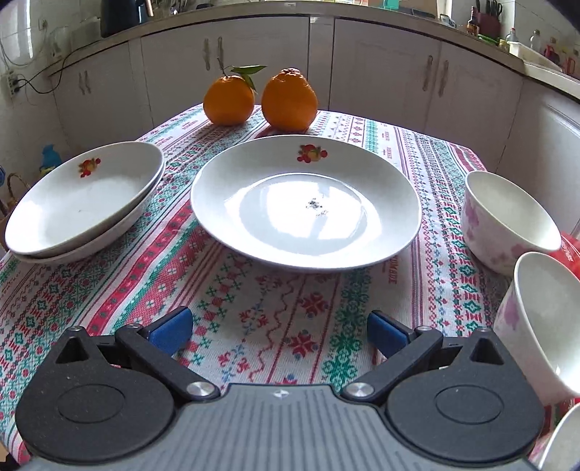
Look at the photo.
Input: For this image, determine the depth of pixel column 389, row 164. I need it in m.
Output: Roughly 0.232 m from the viewpoint.
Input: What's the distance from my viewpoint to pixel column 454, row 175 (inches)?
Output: About 11.9 in.
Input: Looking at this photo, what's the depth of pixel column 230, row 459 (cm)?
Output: Somewhere near 3.4 cm.
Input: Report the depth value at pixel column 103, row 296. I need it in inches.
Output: 6.3 in, roughly.
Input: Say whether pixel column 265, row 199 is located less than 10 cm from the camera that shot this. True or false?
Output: False.
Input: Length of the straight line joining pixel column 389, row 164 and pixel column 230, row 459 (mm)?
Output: About 254 mm.
